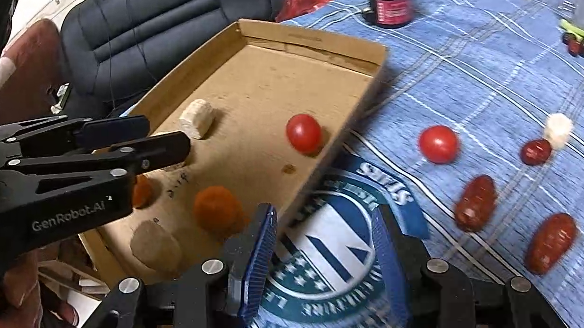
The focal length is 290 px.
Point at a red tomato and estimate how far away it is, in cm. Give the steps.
Pixel: (438, 142)
Opposite edges: (438, 125), (438, 163)
Size in the image = 163 − 125 = 38 px
Actual size ≈ 2.9 cm
Distance = focal length × actual size ÷ size in the image = 290 × 2.9 ÷ 38 = 22.1 cm
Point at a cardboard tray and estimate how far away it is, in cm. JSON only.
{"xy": [260, 74], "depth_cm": 31.8}
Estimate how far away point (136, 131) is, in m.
0.174
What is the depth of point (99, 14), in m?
0.862
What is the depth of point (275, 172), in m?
0.231
